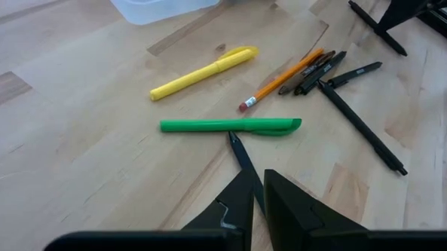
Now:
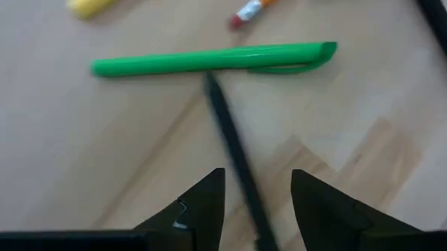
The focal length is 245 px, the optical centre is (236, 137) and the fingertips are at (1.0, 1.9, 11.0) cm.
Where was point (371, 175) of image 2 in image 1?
[343, 200]
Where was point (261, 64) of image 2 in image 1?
[260, 128]
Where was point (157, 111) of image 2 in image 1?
[198, 154]
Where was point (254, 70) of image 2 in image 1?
[256, 132]
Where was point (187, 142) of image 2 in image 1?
[218, 175]
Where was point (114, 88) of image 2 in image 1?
[170, 139]
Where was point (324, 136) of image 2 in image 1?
[306, 173]
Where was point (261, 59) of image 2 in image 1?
[260, 125]
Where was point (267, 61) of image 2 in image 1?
[263, 127]
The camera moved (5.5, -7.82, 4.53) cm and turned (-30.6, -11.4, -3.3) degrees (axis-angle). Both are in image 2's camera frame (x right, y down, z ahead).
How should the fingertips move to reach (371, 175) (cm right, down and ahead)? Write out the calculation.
Same point in image 1: (343, 200)
Lens distortion: small
Corrected for the turn = (343, 200) rotated by (30.6, 11.4, 3.3) degrees = (408, 74)
Disparity in y = 74 − 175 = -101 px
Pixels from centre = 74 − 137 = -63 px
Depth = (focal length × move down − pixels from centre × move ahead) / disparity = (245 × (-7.82) − (-63) × 4.53) / (-101) = (-1915.9 − (-285.39)) / (-101) = -1630.51 / (-101) = 16.1 cm
Right of the camera ≈ 9.0 cm
Down from the camera ≈ 2.5 cm
From the fingertips = (right, down, depth) − fingertips = (9.0, 2.5, 16.1) − (1.0, 1.9, 11.0) = (8.0, 0.6, 5.1) cm
Between the fingers? no
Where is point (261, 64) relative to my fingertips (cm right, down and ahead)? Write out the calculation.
Same point in image 1: (260, 128)
Lens distortion: small
Corrected for the turn = (260, 128) rotated by (30.6, 11.4, 3.3) degrees = (327, -21)
Disparity in y = -21 − 64 = -85 px
Pixels from centre = -21 − 137 = -158 px
Depth = (focal length × move down − pixels from centre × move ahead) / disparity = (245 × (-7.82) − (-158) × 4.53) / (-85) = (-1915.9 − (-715.74)) / (-85) = -1200.16 / (-85) = 14.1 cm
Right of the camera = (x − centre x) × depth / focal length = (261 − 236) × 14.1 / 245 = 1.4 cm
Down from the camera = (y − centre y) × depth / focal length = (64 − 137) × 14.1 / 245 = -4.2 cm
From the fingertips = (right, down, depth) − fingertips = (1.4, -4.2, 14.1) − (1.0, 1.9, 11.0) = (0.4, -6.1, 3.1) cm
Between the fingers? no
